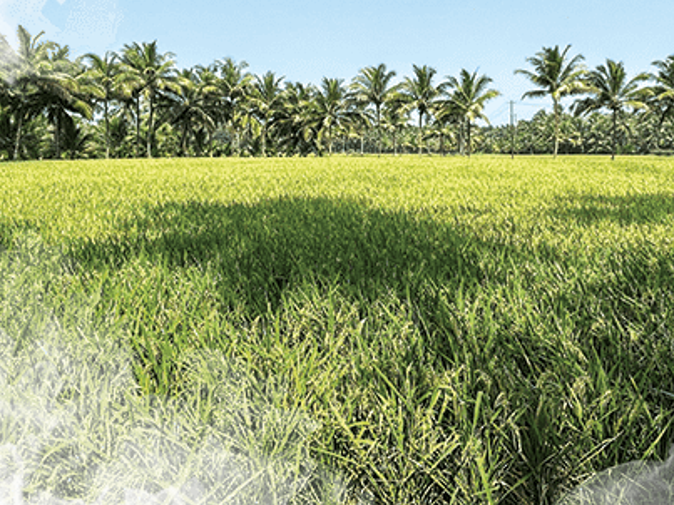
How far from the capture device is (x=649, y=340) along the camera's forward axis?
2.31 meters

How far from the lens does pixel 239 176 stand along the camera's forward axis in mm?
15248

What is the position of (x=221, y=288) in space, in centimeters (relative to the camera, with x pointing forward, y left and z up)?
(341, 67, -19)

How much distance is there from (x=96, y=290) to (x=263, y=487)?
214cm

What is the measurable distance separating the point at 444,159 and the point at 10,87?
2938 centimetres

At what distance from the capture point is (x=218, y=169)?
18.9m

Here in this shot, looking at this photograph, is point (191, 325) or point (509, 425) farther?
point (191, 325)

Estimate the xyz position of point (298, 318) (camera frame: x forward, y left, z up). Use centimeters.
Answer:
(287, 17, -32)

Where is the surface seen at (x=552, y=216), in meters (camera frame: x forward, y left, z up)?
(5.94, -2.49, 0.41)

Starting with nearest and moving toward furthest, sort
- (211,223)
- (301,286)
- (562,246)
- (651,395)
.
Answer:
(651,395)
(301,286)
(562,246)
(211,223)

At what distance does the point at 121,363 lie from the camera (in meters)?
2.42

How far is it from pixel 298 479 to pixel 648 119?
77.4 m

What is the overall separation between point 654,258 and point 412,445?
2.81 m

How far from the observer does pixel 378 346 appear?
2485mm

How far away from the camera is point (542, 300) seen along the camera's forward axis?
2931 millimetres

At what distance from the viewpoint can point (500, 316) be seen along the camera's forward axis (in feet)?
8.82

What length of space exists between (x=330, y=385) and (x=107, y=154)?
51.2 meters

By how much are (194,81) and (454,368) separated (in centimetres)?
5341

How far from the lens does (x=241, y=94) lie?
5306 cm

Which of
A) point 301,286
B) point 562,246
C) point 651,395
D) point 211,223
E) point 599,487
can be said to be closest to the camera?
point 599,487

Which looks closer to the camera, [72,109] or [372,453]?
[372,453]

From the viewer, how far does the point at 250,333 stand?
2.65 metres

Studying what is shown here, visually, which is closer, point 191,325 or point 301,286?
point 191,325
